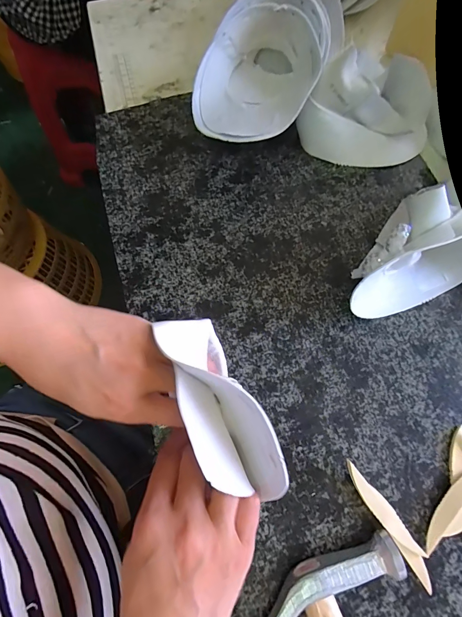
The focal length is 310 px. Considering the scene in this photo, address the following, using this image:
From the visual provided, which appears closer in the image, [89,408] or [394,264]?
[89,408]

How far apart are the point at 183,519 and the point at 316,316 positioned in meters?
0.208

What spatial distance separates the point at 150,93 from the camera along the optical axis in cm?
45.0

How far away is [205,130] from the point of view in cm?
32.8

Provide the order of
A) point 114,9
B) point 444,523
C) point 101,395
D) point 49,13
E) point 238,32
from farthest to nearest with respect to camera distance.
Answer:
point 49,13 → point 114,9 → point 238,32 → point 444,523 → point 101,395

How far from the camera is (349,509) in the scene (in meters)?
0.259

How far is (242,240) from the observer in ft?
1.131

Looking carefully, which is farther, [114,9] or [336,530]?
[114,9]

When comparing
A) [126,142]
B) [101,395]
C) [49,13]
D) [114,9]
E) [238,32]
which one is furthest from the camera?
[49,13]

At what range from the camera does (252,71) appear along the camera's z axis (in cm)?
38.0

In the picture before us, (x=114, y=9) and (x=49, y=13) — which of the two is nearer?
(x=114, y=9)

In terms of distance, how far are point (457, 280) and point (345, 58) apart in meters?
0.247

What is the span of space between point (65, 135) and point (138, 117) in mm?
1287

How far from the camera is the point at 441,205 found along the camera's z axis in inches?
9.97

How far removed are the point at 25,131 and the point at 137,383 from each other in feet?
5.432

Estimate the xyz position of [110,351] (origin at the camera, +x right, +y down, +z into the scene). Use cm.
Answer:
(-8.0, 2.9, 20.9)

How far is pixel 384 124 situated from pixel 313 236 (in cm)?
14.7

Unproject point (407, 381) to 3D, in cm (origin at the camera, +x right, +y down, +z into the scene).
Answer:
(16.5, 6.8, 29.3)

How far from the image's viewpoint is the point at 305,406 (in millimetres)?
287

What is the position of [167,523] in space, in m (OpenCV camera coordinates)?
(-0.038, 0.130, 0.190)

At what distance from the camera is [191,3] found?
521 millimetres

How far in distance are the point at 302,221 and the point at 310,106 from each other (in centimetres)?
11.7

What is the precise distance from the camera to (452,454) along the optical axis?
0.883ft
